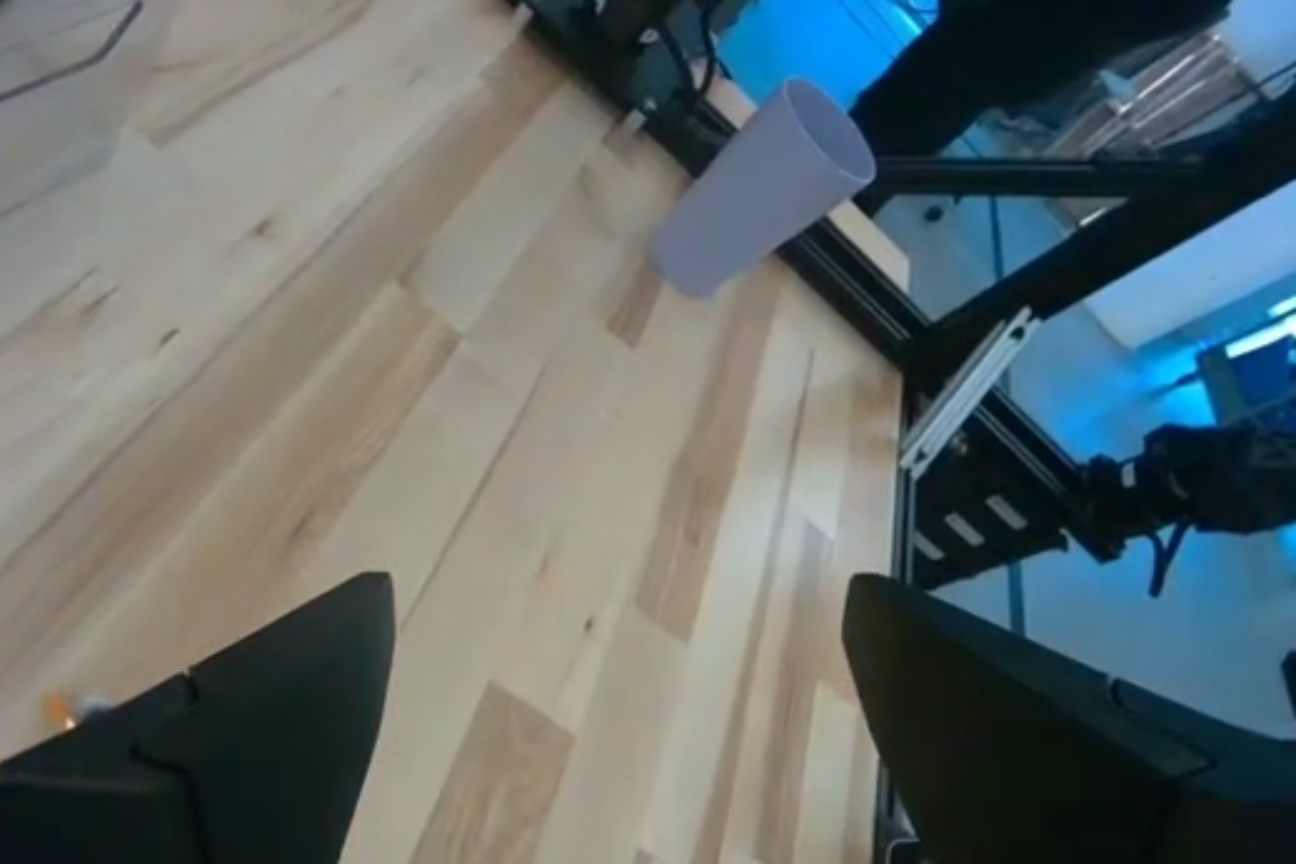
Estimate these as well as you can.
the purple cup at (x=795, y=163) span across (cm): 6.7
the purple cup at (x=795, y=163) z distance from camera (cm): 45.6
